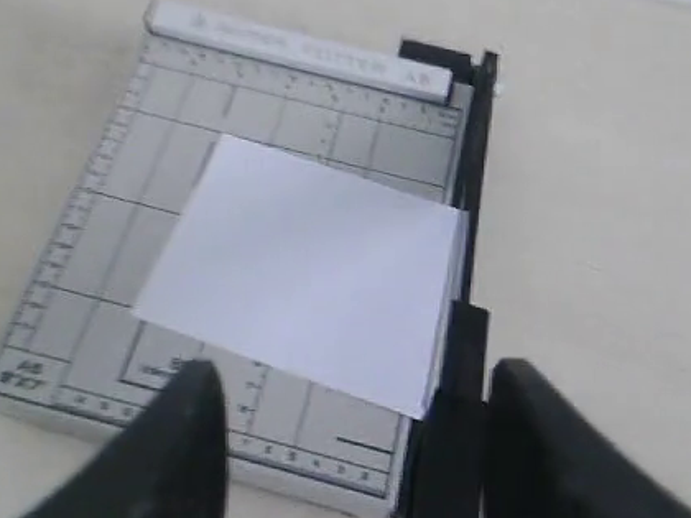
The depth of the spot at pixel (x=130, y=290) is 36.9 centimeters.
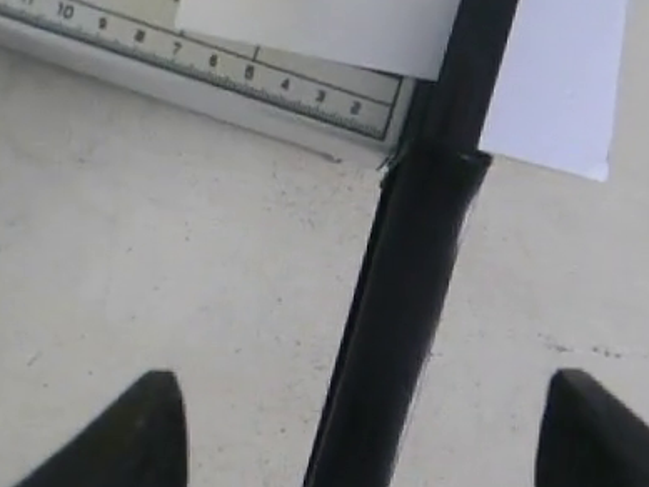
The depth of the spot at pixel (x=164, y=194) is 25.7 centimeters.
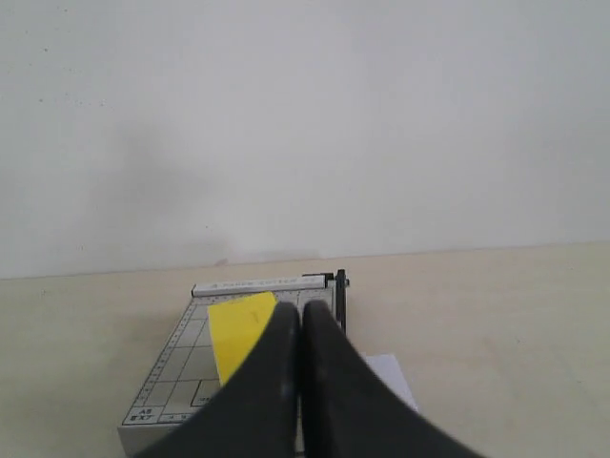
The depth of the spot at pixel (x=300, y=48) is 60.9 centimeters.
